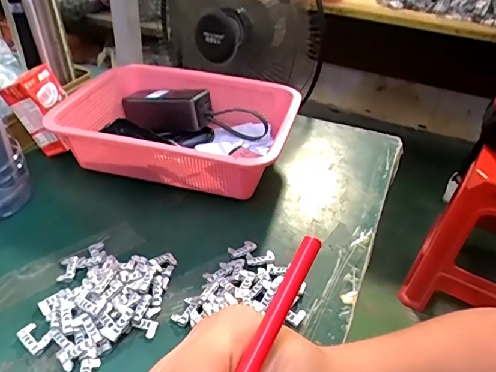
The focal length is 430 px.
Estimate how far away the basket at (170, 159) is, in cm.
60.3
